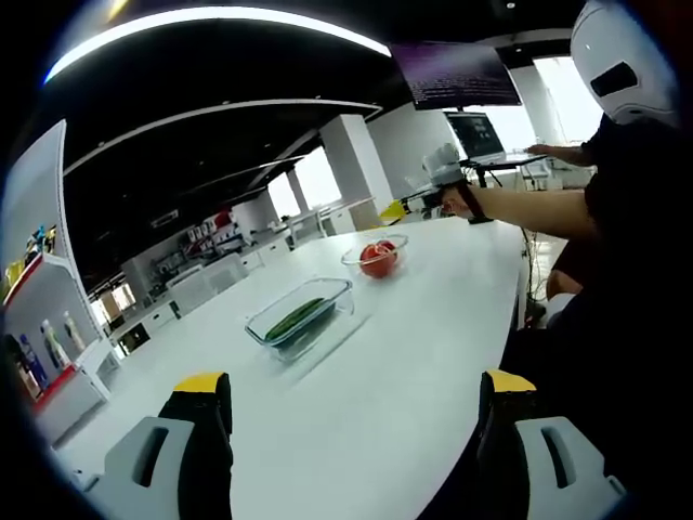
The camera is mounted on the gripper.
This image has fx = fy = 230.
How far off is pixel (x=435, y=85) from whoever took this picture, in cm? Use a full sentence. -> From where the picture was taken, pixel (x=435, y=85) is about 65.4 centimetres away.
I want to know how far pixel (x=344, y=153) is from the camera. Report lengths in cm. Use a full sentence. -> Pixel (x=344, y=153) is at a depth of 399.6 centimetres.
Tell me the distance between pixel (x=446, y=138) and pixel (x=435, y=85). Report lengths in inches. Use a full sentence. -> distance from pixel (x=446, y=138) to pixel (x=435, y=85) is roughly 154.0 inches
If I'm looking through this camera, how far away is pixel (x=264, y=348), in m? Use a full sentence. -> Pixel (x=264, y=348) appears at a camera distance of 0.398 metres.
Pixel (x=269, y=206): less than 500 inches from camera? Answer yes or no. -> yes
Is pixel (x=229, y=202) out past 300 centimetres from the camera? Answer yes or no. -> yes
